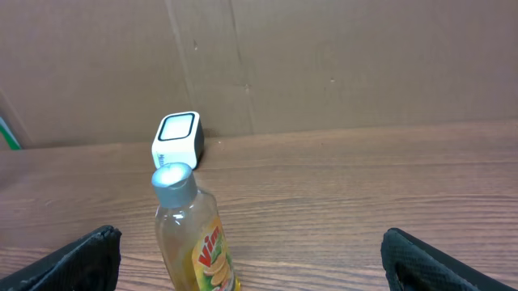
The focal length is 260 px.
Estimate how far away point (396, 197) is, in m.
0.37
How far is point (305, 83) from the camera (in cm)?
58.2
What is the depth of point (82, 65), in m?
0.68
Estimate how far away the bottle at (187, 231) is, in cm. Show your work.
True span ≈ 5.1 cm
Edges: (158, 240), (220, 222)
Apparent span = √((220 − 158)² + (240 − 222)²) = 65 px
Distance = focal length × true span / apparent span = 260 × 5.1 / 65 = 20.4 cm
